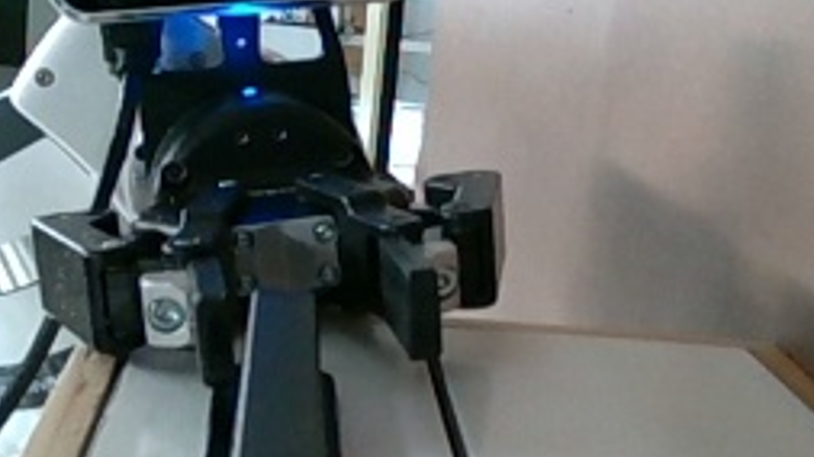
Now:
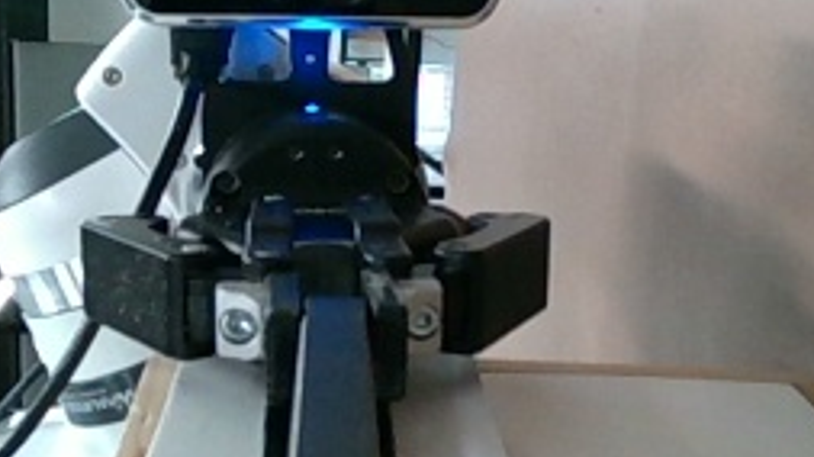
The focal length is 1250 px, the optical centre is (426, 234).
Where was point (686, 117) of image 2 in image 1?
[648, 106]
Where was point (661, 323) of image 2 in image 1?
[618, 314]
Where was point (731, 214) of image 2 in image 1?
[689, 196]
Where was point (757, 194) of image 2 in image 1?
[714, 174]
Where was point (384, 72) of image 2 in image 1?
moved
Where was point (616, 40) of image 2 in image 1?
[583, 39]
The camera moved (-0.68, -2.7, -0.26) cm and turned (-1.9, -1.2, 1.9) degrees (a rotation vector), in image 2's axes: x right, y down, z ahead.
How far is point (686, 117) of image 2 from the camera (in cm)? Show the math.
Match in image 1: (648, 106)
Lens distortion: small
With the camera's turn undone = (648, 106) rotated by (1.9, 1.2, -1.9) degrees = (671, 56)
Disparity in y = 56 − 117 = -61 px
Pixels from centre = 56 − 234 = -178 px
Depth = (focal length × move down − pixels from centre × move ahead) ÷ disparity = (1250 × (-2.7) − (-178) × (-0.26)) ÷ (-61) = (-3375 − 46.28) ÷ (-61) = -3421.28 ÷ (-61) = 56.1 cm
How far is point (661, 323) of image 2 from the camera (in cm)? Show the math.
Match in image 1: (618, 314)
Lens distortion: small
With the camera's turn undone = (618, 314) rotated by (1.9, 1.2, -1.9) degrees = (646, 266)
Disparity in y = 266 − 323 = -57 px
Pixels from centre = 266 − 234 = 32 px
Depth = (focal length × move down − pixels from centre × move ahead) ÷ disparity = (1250 × (-2.7) − 32 × (-0.26)) ÷ (-57) = (-3375 − (-8.32)) ÷ (-57) = -3366.68 ÷ (-57) = 59.1 cm
